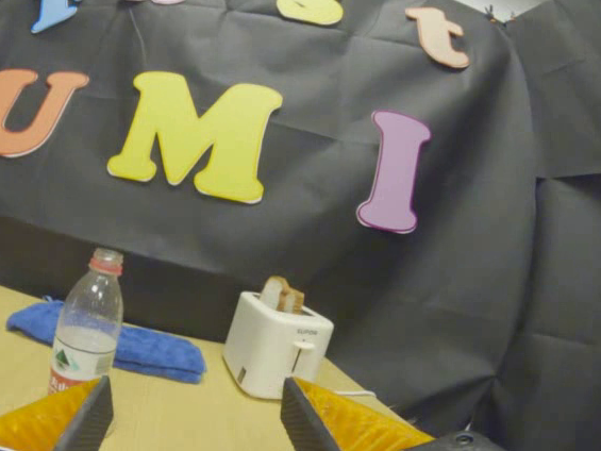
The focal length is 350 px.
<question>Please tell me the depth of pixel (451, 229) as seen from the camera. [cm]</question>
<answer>75.5</answer>
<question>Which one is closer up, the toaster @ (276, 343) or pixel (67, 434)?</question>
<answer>pixel (67, 434)</answer>
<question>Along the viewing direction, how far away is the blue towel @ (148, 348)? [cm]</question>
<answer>50.6</answer>
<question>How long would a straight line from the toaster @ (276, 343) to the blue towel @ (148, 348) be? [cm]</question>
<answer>22.4</answer>
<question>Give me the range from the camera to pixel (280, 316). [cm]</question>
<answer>51.3</answer>
